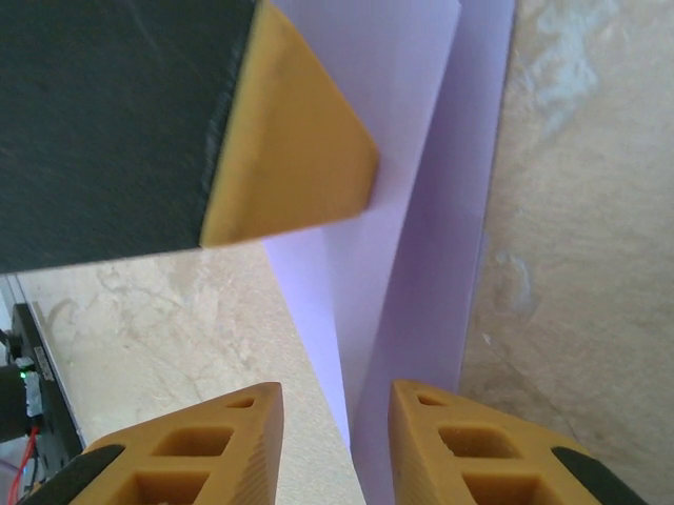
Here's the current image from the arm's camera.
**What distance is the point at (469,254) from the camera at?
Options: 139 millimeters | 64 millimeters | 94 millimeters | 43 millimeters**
94 millimeters

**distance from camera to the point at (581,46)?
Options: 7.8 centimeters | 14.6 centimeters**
7.8 centimeters

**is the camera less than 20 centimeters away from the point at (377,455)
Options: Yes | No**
Yes

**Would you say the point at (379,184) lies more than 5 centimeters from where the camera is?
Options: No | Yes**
Yes

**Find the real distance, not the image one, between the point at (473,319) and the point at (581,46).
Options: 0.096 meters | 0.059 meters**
0.059 meters

